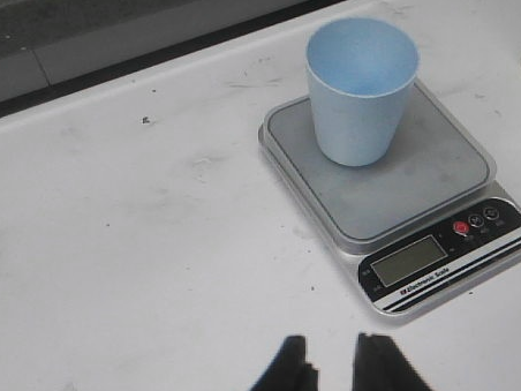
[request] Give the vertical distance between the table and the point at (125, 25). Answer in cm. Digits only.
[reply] 4.6
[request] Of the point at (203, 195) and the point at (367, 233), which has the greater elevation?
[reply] point at (367, 233)
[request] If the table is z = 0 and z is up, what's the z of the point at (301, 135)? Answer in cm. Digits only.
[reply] 3.9
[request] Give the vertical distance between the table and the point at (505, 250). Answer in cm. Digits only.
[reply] 1.9
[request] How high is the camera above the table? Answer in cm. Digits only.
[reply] 36.6
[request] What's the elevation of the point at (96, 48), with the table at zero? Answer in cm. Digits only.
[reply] 3.0
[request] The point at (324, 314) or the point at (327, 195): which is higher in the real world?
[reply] point at (327, 195)
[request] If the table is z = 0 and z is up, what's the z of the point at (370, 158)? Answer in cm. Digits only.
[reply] 4.9
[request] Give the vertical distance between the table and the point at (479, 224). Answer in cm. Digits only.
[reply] 2.1
